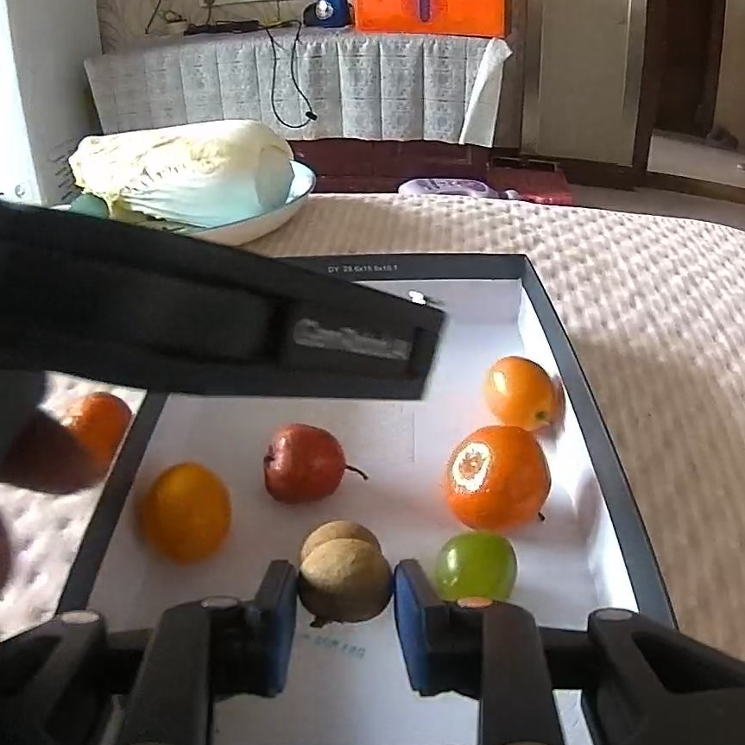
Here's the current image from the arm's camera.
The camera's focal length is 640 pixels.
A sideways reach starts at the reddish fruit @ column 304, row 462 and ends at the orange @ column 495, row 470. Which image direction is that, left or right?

right

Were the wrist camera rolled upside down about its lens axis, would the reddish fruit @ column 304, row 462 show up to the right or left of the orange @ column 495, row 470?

right

